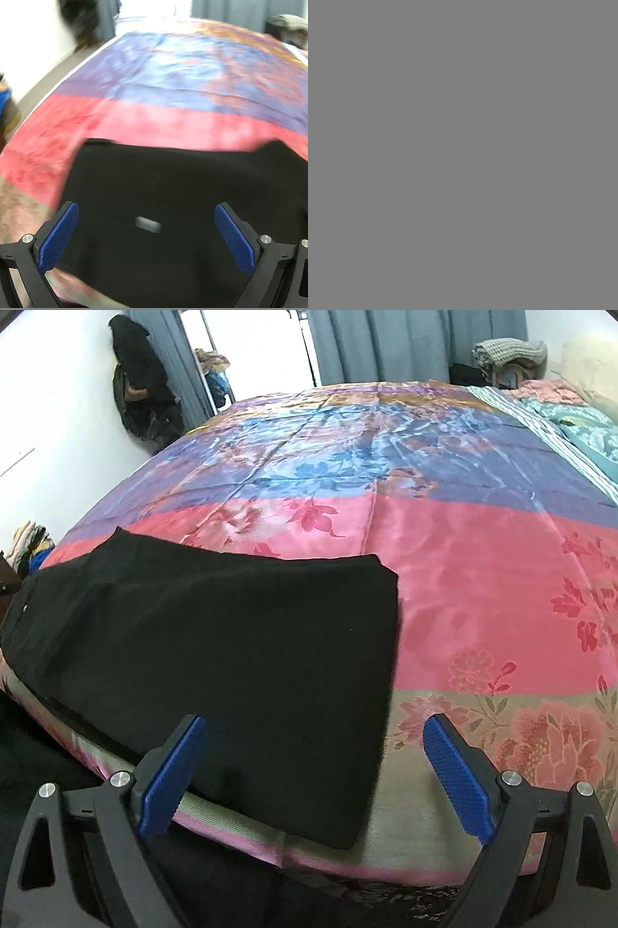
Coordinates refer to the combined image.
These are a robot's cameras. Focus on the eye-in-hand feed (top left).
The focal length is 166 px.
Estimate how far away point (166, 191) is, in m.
0.19
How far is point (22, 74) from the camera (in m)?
1.24
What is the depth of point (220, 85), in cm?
35.1
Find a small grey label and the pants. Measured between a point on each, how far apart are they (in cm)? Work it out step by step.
Small grey label: at (147, 224), depth ≈ 17.1 cm
Pants: at (188, 193), depth ≈ 18.6 cm
Offset in the image plane ≈ 5.7 cm
Depth offset = 18.6 − 17.1 = 1.5 cm
Straight-line distance = √(offset in the image plane² + depth offset²) = √(5.7² + 1.5²) = 5.9 cm
